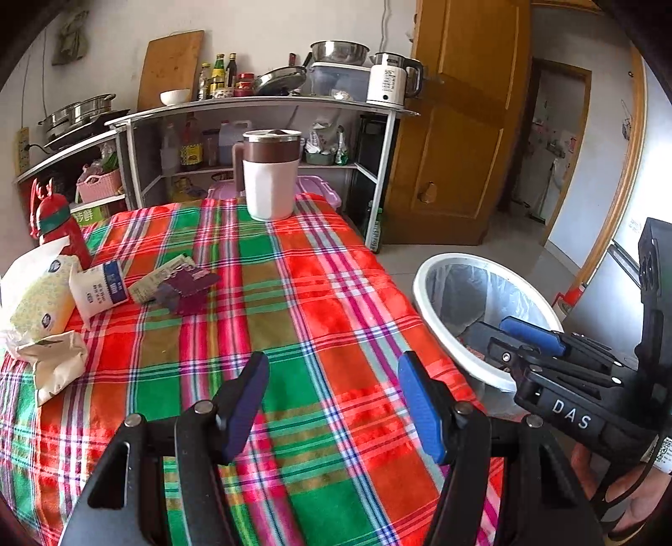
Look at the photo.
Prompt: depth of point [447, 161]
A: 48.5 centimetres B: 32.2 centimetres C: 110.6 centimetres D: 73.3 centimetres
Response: C

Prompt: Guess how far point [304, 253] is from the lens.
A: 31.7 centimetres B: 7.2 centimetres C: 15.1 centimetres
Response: A

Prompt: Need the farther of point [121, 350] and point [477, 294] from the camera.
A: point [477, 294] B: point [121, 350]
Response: A

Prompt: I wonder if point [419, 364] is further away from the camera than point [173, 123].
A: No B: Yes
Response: A

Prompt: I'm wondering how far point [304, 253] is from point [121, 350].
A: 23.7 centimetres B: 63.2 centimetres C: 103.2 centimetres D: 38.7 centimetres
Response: A

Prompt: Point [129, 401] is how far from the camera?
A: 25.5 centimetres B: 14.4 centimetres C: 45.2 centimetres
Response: B

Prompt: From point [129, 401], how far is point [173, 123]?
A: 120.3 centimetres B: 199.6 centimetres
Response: A

